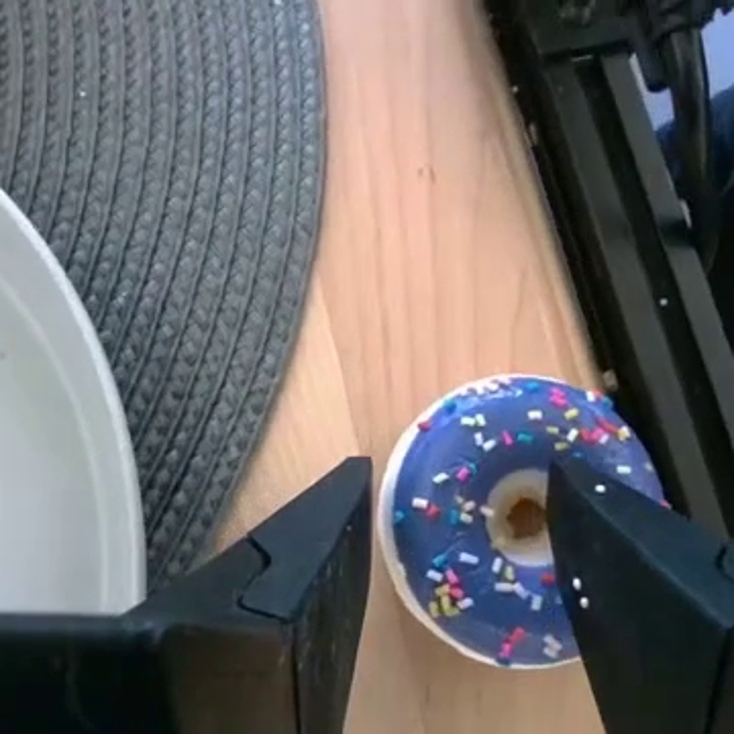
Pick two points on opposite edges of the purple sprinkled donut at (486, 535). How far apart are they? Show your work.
Real span ≈ 5.1 cm
Edge pixels: (438, 637), (580, 387)
Apparent span = √((580 − 438)² + (637 − 387)²) = 288 px
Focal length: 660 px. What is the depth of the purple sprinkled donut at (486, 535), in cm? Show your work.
Depth = focal length × real span / apparent span = 660 × 5.1 / 288 = 11.7 cm
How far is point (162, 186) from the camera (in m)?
0.140
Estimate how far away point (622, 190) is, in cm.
14.2
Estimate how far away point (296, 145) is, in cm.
14.5
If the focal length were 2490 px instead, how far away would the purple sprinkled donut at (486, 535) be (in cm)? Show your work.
Depth = focal length × real span / apparent span = 2490 × 5.1 / 288 = 44.1 cm
